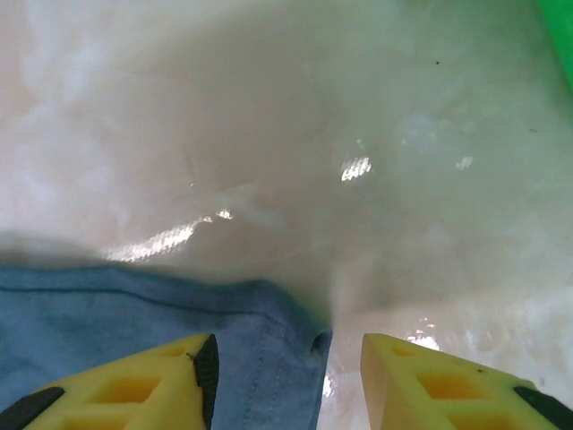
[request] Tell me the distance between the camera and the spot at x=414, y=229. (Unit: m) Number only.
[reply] 0.100
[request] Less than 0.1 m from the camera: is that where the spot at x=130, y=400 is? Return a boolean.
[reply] true
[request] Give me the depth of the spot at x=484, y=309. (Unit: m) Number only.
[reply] 0.105
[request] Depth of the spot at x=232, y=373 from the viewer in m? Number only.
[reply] 0.109
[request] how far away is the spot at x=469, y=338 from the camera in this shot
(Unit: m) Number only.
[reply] 0.107
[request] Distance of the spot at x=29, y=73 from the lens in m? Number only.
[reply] 0.093
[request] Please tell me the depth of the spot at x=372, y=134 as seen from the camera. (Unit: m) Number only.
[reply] 0.095
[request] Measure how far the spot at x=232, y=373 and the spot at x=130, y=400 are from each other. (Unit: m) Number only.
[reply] 0.041
